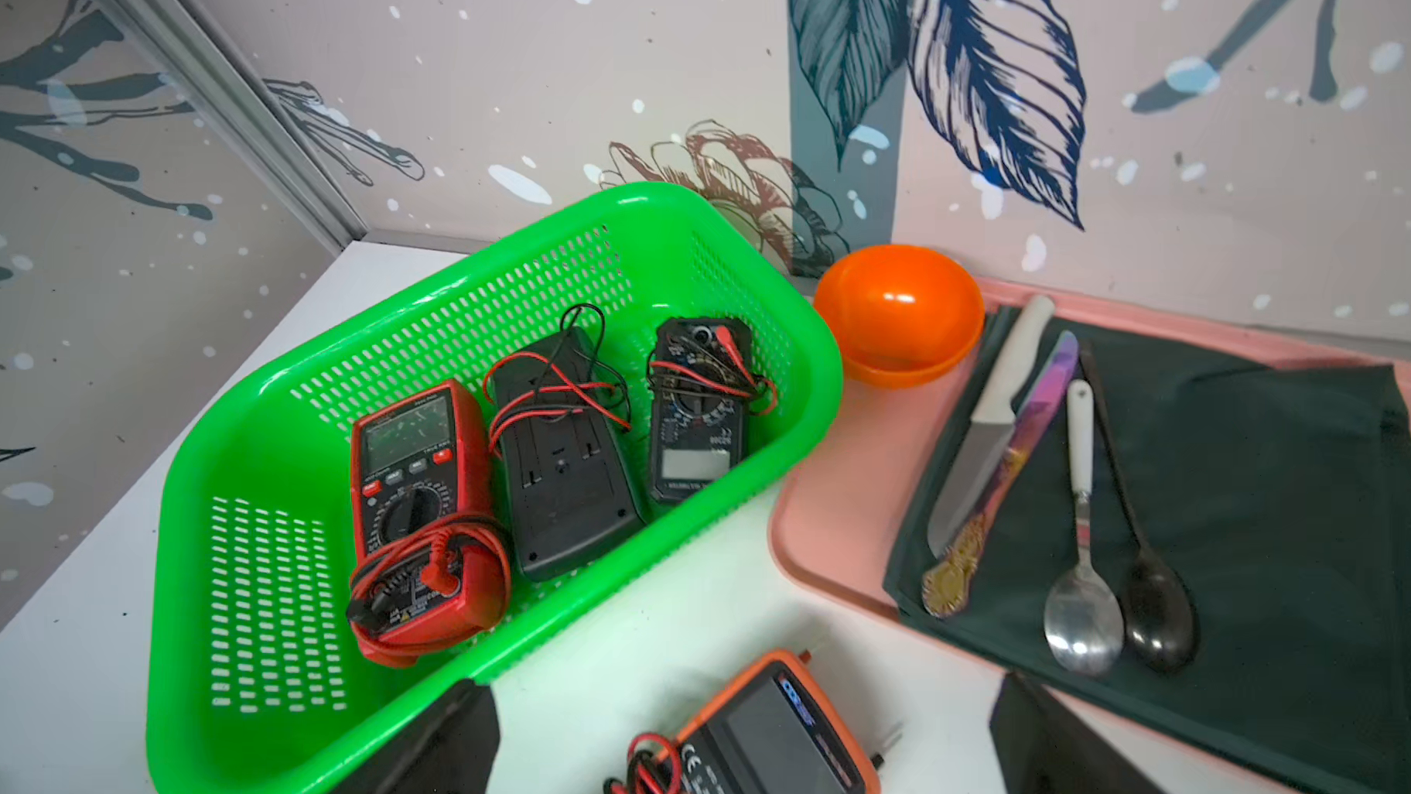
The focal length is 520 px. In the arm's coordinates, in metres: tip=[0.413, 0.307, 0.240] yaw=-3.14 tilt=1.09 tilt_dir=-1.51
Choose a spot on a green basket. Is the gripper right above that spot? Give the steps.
Green basket: pixel (270, 703)
Where the gripper would land: (787, 766)
Offset right in the picture ≈ -0.271 m
Offset up in the picture ≈ 0.023 m
Picture right, in the arm's axes = (cos(yaw), sin(yaw)) = (cos(-3.14), sin(-3.14)) = (-1.000, -0.002)
Picture up, in the arm's axes = (-sin(yaw), cos(yaw)) = (0.002, -1.000)
Move = offset right × picture right + offset up × picture up = -0.271 × (-1.000, -0.002) + 0.023 × (0.002, -1.000) = (0.271, -0.022) m
Target = tip + move = (0.413, 0.307) + (0.271, -0.022) = (0.684, 0.285) m
Length of the move = √(0.271² + (-0.022)²) = 0.272 m
Lined up (within 0.02 m)? 0.272 ≥ 0.02, so no
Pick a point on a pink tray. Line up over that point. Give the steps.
Pink tray: pixel (842, 500)
Where the gripper would land: (787, 766)
Offset right in the picture ≈ 0.042 m
Offset up in the picture ≈ 0.142 m
Picture right, in the arm's axes = (cos(yaw), sin(yaw)) = (cos(-3.14), sin(-3.14)) = (-1.000, -0.002)
Picture up, in the arm's axes = (-sin(yaw), cos(yaw)) = (0.002, -1.000)
Move = offset right × picture right + offset up × picture up = 0.042 × (-1.000, -0.002) + 0.142 × (0.002, -1.000) = (-0.042, -0.142) m
Target = tip + move = (0.413, 0.307) + (-0.042, -0.142) = (0.371, 0.165) m
Length of the move = √((-0.042)² + (-0.142)²) = 0.148 m
Already lined up (within 0.02 m)? 0.148 ≥ 0.02, so no
